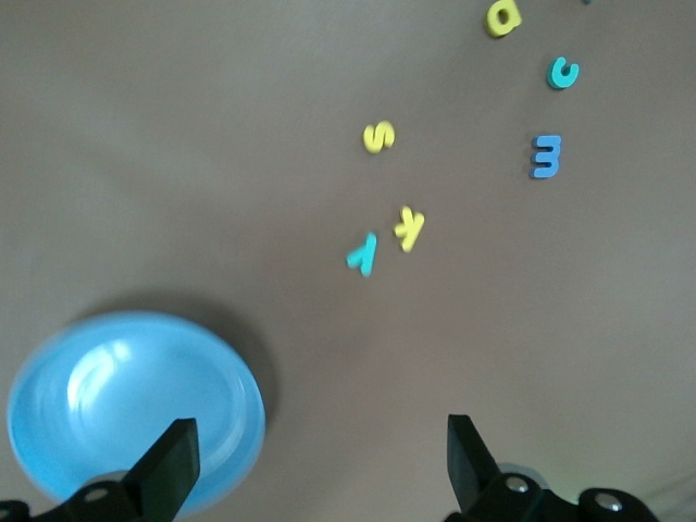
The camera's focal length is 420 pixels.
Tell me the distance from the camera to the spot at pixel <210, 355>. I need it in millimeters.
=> 362
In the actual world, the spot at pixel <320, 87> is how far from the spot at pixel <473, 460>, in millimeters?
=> 292
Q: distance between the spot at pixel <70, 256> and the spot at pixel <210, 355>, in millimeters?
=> 135
